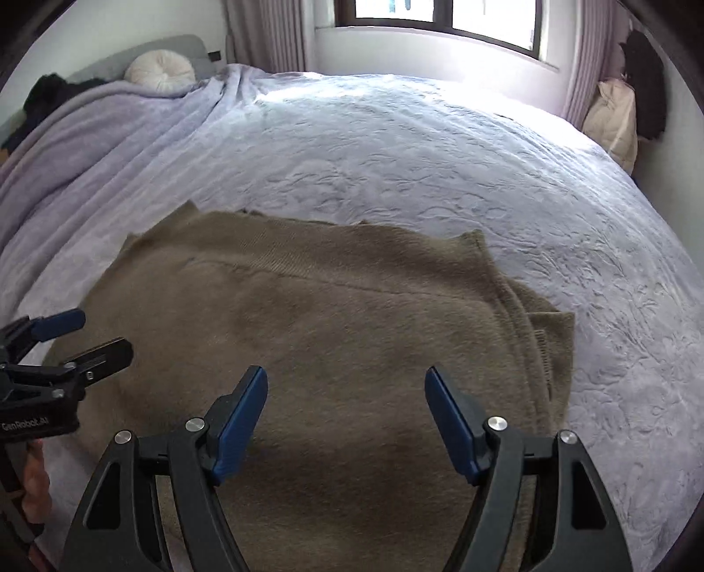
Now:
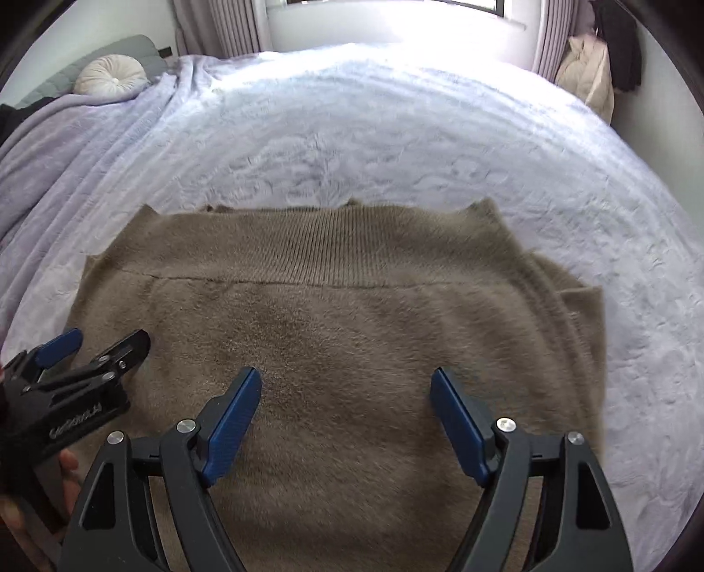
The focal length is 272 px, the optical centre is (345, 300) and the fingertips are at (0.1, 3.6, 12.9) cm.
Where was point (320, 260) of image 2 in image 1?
[330, 263]
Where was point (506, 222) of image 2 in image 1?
[493, 252]
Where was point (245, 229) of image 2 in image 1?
[272, 231]
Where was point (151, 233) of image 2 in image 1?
[190, 224]
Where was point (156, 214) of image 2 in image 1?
[196, 210]
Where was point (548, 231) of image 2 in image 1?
[535, 263]
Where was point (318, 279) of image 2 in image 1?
[326, 277]
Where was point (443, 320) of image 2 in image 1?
[417, 317]
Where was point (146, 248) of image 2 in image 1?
[184, 235]
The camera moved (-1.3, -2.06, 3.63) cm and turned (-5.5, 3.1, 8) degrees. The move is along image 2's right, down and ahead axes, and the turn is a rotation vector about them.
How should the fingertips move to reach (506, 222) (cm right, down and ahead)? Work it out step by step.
In image 1: (493, 252)
Lens distortion: too large to triangulate
Estimated depth ≈ 18.6 cm
Right of the camera ≈ 13.1 cm
Down from the camera ≈ -6.4 cm
From the fingertips = (right, down, depth) − fingertips = (13.1, -6.4, 18.6) − (0.1, 3.6, 12.9) = (13.0, -10.0, 5.7) cm
Is that point where the fingertips would close? no
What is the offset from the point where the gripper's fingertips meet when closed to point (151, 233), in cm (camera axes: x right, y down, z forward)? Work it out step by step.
In image 1: (190, 224)
Lens distortion: too large to triangulate
Estimated depth ≈ 20.2 cm
Right of the camera ≈ -18.3 cm
Down from the camera ≈ -6.3 cm
From the fingertips = (right, down, depth) − fingertips = (-18.3, -6.3, 20.2) − (0.1, 3.6, 12.9) = (-18.4, -9.9, 7.3) cm
Is that point where the fingertips would close? no
